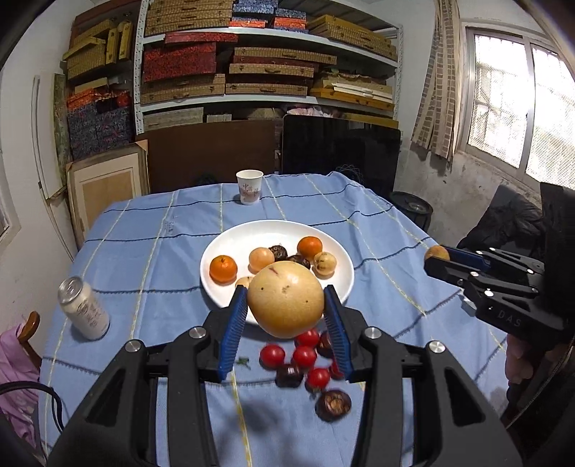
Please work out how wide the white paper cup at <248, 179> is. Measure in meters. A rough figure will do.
About 0.06 m, judging by the image.

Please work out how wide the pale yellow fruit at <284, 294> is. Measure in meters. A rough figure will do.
About 0.04 m, judging by the image.

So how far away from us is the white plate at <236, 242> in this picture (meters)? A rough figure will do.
I'd estimate 0.43 m.

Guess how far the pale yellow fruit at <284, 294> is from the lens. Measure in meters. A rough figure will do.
That's 0.11 m.

